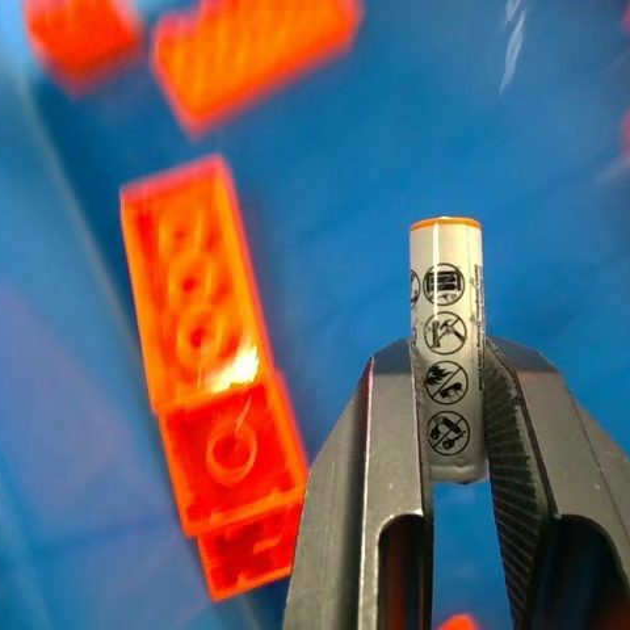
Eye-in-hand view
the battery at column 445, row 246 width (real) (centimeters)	1.2
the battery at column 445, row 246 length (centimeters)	4.9
